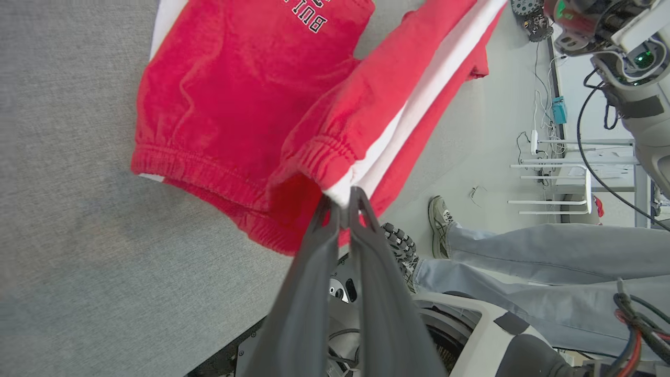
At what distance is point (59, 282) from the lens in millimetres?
149

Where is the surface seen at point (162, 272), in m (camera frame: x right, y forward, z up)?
(-0.130, 0.189, -0.070)

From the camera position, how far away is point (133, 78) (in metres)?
0.171

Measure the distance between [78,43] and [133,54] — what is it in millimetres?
30

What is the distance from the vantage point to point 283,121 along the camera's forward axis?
0.737 feet

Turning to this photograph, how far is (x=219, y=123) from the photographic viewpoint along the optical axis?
0.646 feet

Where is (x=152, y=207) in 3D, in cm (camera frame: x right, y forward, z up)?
(-13.1, 18.1, -2.0)

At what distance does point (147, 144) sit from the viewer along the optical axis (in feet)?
0.545

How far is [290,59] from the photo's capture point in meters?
0.236

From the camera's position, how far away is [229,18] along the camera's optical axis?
0.679 feet

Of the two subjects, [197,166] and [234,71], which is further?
[234,71]

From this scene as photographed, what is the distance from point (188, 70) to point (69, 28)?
0.232ft

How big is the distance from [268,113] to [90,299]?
18.3cm

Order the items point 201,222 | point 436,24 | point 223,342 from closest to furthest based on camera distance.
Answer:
point 436,24 < point 201,222 < point 223,342

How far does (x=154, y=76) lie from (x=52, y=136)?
0.232ft

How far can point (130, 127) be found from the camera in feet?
0.561

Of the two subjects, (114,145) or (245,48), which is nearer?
(114,145)

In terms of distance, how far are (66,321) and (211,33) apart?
226 millimetres

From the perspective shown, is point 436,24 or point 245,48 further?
point 245,48

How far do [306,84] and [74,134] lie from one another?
175 millimetres

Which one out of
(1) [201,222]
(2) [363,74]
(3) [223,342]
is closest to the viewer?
(2) [363,74]

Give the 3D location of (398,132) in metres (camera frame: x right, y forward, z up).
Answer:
(0.034, 0.133, 0.025)

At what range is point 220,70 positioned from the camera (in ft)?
0.663
